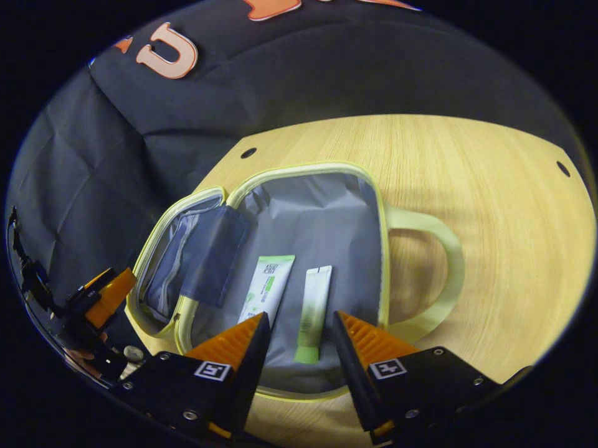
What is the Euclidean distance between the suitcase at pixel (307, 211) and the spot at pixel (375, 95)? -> 34.0 centimetres
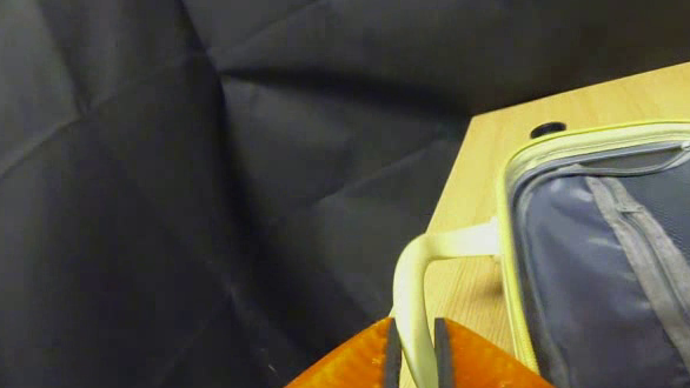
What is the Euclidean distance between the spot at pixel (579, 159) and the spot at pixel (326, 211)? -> 63.9 centimetres
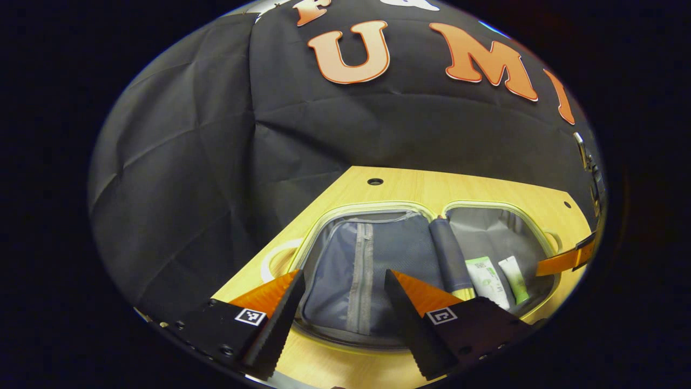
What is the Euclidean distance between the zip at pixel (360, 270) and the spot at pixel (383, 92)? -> 59.5 centimetres
